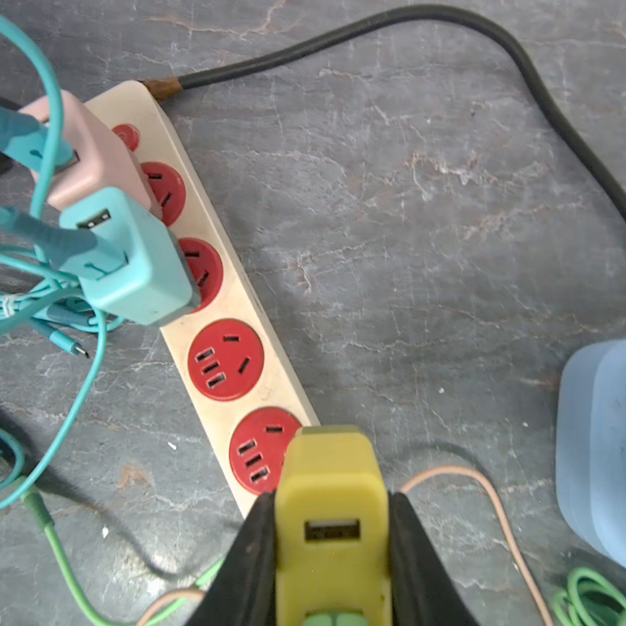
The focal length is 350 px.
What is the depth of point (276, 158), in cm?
21.7
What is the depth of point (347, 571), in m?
0.08
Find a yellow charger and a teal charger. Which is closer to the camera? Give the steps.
Yellow charger: pixel (330, 505), depth ≈ 7.7 cm
Teal charger: pixel (149, 292), depth ≈ 13.0 cm
Depths: 7.7 < 13.0
Closer: yellow charger
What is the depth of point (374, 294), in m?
0.20
